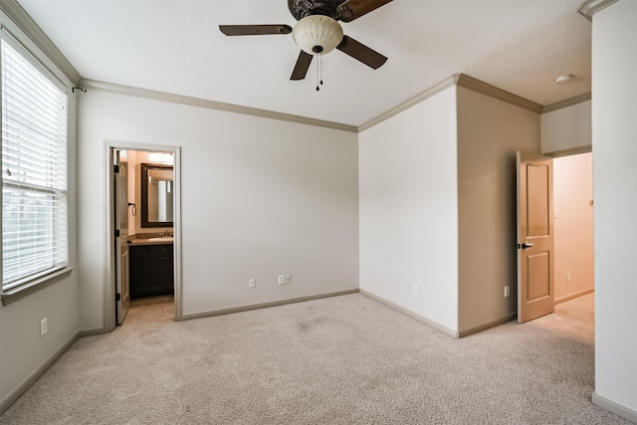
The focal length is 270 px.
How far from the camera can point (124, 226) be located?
10.9 ft

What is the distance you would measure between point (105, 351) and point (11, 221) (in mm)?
1360

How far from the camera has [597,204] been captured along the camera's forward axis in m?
1.79

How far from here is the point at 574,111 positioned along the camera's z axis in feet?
10.3

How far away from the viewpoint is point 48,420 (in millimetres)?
1664

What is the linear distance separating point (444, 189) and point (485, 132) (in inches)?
30.7

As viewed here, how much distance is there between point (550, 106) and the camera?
3326mm

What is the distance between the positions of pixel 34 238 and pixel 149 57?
1773mm

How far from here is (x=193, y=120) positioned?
128 inches

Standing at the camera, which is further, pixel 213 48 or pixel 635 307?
pixel 213 48

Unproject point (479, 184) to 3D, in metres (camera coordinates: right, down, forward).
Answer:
(1.72, -0.30, 2.90)

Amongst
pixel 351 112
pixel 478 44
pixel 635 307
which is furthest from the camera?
pixel 351 112

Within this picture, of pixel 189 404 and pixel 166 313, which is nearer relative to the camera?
pixel 189 404

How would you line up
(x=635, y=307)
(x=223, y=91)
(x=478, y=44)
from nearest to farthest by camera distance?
(x=635, y=307) < (x=478, y=44) < (x=223, y=91)

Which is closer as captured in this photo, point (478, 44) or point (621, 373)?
point (621, 373)

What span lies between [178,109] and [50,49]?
1120mm

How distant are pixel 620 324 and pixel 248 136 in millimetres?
3770

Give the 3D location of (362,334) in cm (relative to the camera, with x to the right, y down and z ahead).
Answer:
(46, 128, 283)

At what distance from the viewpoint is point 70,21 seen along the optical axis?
1.97 metres

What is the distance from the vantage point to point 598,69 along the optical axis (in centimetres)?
178

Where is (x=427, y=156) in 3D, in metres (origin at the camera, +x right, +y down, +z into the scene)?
(1.24, -0.64, 3.08)

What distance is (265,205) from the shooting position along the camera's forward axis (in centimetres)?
363

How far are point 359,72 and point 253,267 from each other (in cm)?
261
